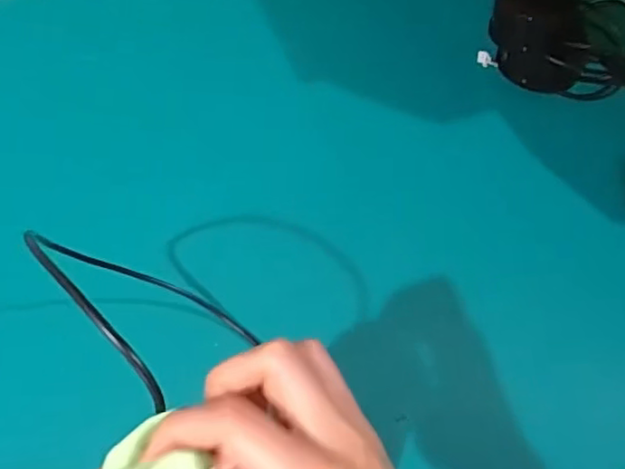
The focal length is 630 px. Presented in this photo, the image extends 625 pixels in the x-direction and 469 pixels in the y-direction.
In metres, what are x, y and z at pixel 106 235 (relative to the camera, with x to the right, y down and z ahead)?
(-0.155, 0.000, 0.478)

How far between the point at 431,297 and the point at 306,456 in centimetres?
25.1

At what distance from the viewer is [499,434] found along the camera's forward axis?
16.37 inches

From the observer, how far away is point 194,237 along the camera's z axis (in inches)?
19.52

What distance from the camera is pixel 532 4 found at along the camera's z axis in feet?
1.72

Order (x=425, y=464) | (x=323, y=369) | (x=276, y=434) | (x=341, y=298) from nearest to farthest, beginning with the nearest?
(x=276, y=434)
(x=323, y=369)
(x=425, y=464)
(x=341, y=298)

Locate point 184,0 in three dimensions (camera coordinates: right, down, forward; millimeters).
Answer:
(-125, -230, 604)

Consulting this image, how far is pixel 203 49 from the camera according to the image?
583 millimetres

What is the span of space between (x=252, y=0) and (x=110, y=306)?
333 millimetres

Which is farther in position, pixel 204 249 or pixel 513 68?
pixel 513 68

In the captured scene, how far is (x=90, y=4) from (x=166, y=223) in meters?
0.25

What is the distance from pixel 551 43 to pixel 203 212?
330 millimetres

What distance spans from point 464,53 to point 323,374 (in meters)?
0.42

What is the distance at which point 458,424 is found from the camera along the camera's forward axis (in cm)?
42.1

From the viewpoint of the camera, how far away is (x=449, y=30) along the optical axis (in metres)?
0.59

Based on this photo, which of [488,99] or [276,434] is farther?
[488,99]

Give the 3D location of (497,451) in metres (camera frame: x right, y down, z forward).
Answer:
(0.118, 0.137, 0.411)

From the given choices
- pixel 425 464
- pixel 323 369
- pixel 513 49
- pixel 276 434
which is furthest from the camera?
pixel 513 49

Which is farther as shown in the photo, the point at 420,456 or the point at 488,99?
the point at 488,99

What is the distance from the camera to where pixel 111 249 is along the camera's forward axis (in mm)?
470

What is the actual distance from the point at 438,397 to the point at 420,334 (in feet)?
0.15

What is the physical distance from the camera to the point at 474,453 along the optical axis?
0.41 m

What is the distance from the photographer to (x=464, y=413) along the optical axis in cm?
42.3
